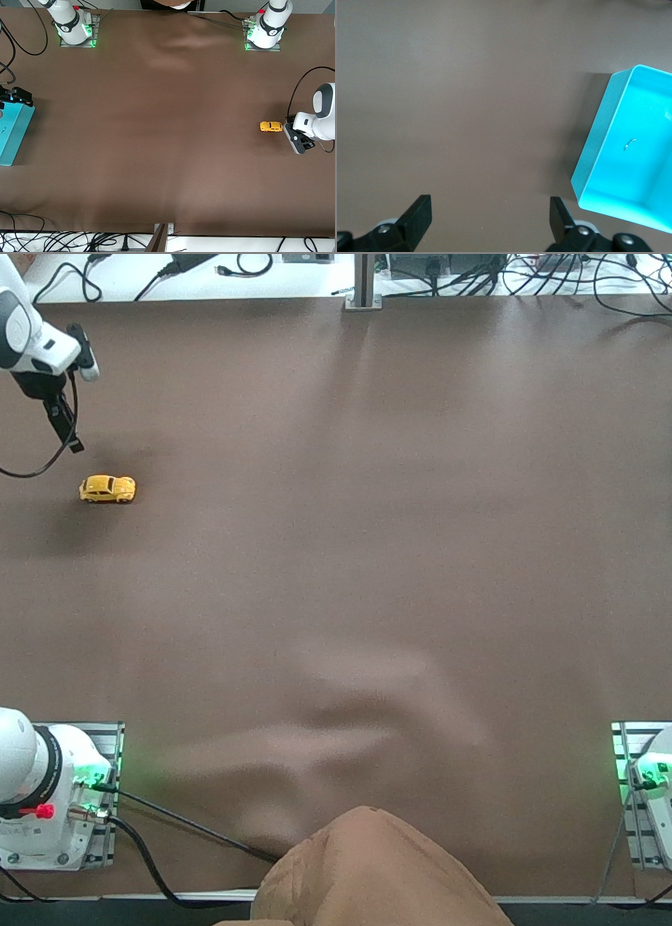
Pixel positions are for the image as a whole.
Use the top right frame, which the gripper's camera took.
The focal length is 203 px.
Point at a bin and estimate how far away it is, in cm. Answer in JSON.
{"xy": [596, 158], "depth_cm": 43.8}
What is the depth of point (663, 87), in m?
0.464
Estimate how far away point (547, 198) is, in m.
0.559
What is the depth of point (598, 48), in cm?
47.9
